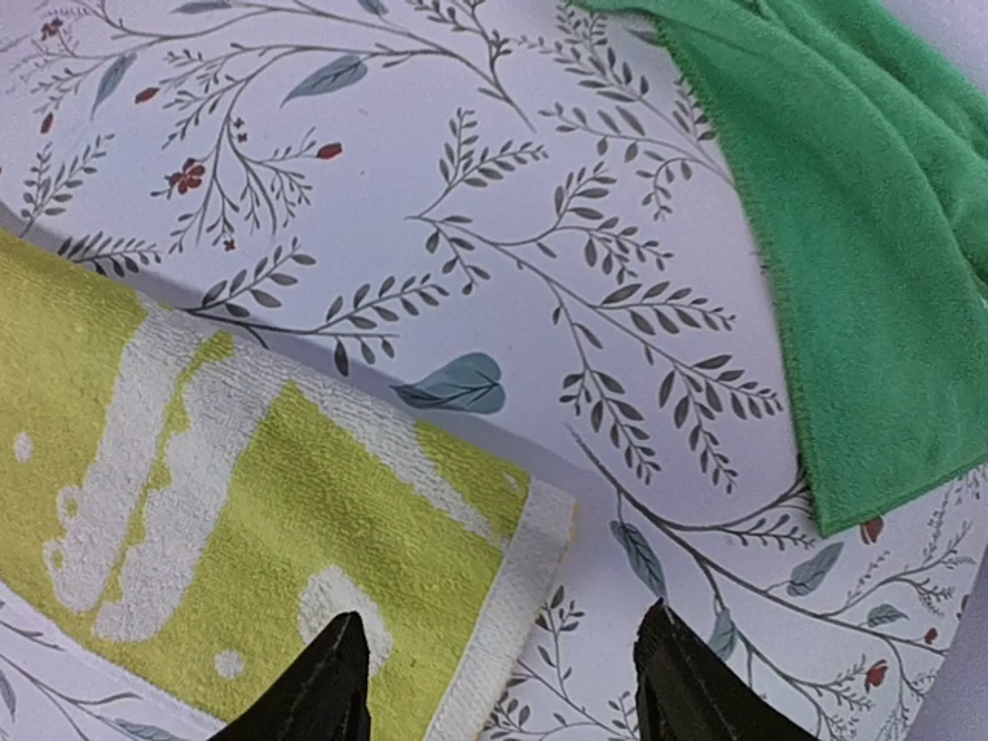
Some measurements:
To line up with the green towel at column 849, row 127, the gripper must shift right.
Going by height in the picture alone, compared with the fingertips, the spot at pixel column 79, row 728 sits lower.
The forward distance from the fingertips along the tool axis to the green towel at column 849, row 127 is 12.1 centimeters.
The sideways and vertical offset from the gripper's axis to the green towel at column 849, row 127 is 13.7 centimeters to the right and 10.4 centimeters up.
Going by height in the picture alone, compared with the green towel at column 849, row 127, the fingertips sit lower.
